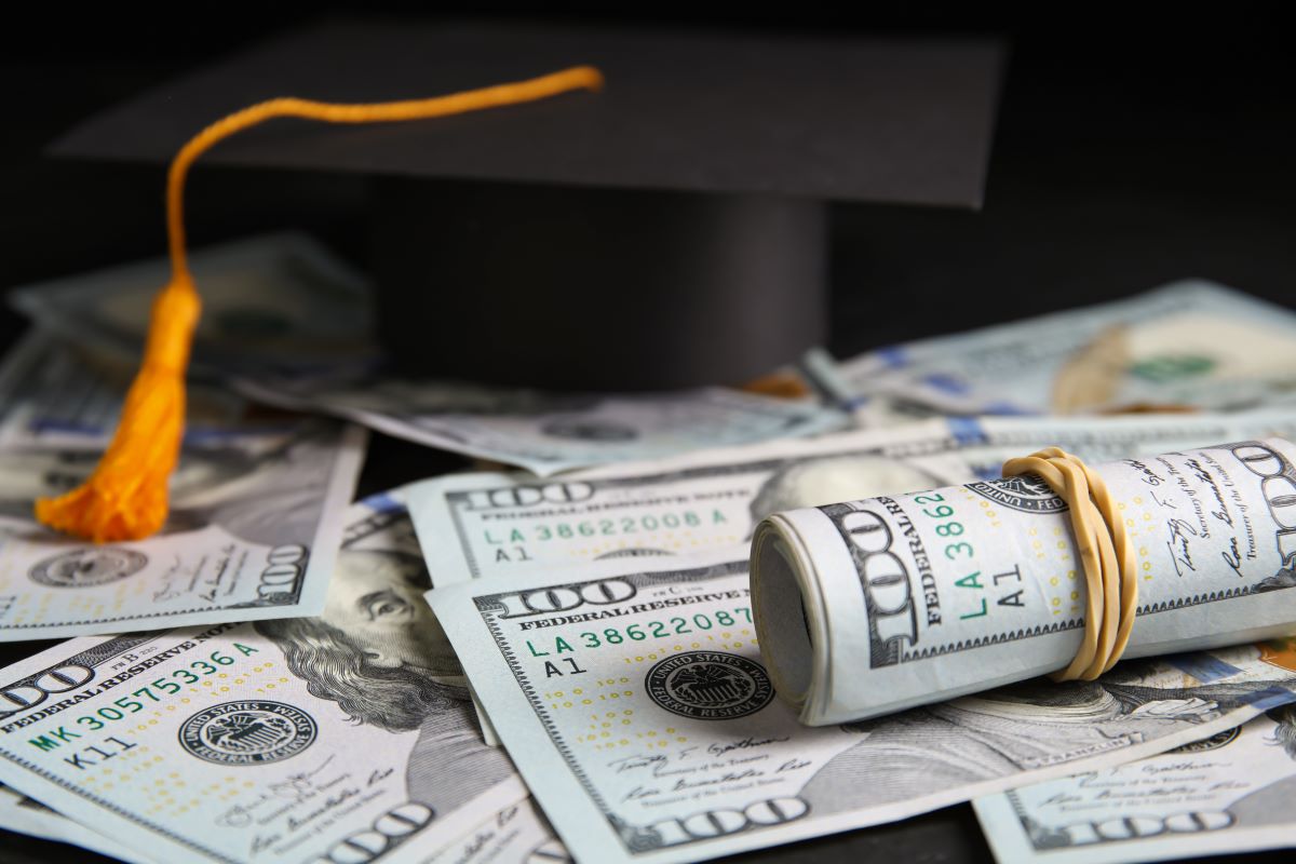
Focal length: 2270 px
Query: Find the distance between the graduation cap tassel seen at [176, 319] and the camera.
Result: Its depth is about 0.389m.
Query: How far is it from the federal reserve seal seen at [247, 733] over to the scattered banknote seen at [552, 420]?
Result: Approximately 0.115m.
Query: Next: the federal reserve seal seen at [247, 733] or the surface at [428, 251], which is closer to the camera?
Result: Looks like the federal reserve seal seen at [247, 733].
